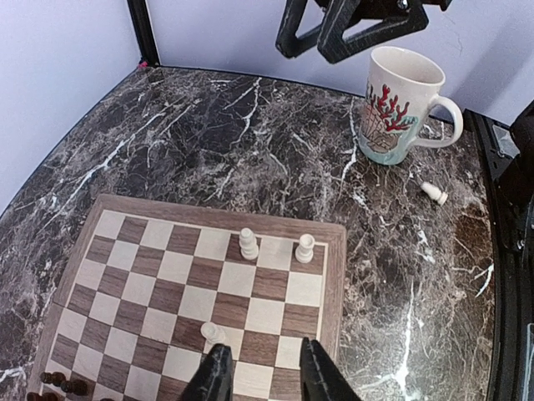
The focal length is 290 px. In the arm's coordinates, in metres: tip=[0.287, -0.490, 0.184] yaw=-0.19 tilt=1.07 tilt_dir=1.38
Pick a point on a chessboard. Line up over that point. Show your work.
Chessboard: pixel (156, 269)
Going straight down, the gripper lands at: (268, 373)
Error right in the picture ~ -0.106 m
Error up in the picture ~ 0.093 m
Picture right, in the arm's axes = (cos(yaw), sin(yaw)) = (cos(-0.19), sin(-0.19)) = (0.982, -0.189)
Picture up, in the arm's axes = (-sin(yaw), cos(yaw)) = (0.189, 0.982)
Move = error right * picture right + error up * picture up = -0.106 * (0.982, -0.189) + 0.093 * (0.189, 0.982) = (-0.087, 0.111) m
Goal = tip + move = (0.287, -0.490) + (-0.087, 0.111) = (0.200, -0.379) m
Distance to move = sqrt((-0.087)**2 + 0.111**2) = 0.141 m
Lined up already (within 0.02 m)? 0.141 >= 0.02, so no
